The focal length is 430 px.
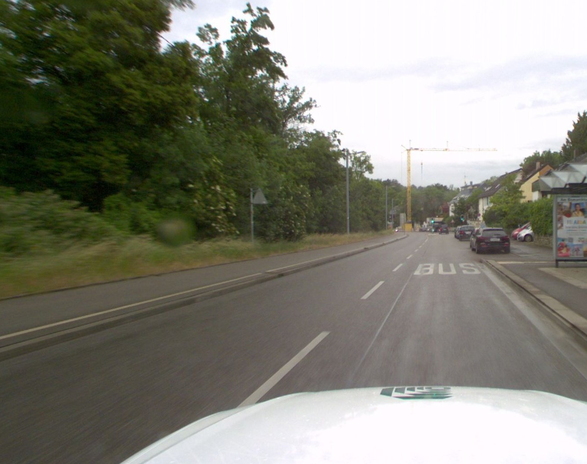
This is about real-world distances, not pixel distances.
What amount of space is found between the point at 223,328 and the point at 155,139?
49.9ft

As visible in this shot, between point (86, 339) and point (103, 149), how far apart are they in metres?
13.1

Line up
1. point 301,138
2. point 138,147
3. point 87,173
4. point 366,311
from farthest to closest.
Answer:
point 301,138 > point 138,147 > point 87,173 > point 366,311

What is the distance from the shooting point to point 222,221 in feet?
67.7

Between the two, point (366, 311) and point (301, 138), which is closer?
point (366, 311)

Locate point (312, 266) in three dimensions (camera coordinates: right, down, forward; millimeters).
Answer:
(933, 1338, 17493)

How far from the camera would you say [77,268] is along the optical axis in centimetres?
1193

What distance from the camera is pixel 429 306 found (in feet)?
25.3

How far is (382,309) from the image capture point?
772 centimetres

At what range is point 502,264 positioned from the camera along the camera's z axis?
13.5 m

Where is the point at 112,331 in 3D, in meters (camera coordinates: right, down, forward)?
(-2.41, 1.40, 7.09)

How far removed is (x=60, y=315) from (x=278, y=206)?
2113cm

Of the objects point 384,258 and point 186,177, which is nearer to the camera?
point 186,177

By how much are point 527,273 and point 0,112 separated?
17288mm

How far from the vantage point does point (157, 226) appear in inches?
692

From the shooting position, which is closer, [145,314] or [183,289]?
[145,314]

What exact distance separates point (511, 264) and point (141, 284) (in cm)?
1085

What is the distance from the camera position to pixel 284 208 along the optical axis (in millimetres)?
28731

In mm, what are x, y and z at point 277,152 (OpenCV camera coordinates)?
(-886, -6522, 37210)

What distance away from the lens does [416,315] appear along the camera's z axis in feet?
23.2

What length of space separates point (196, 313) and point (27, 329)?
2.33m

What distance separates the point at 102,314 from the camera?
7777 mm

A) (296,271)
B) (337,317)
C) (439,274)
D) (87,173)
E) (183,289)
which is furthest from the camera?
(87,173)
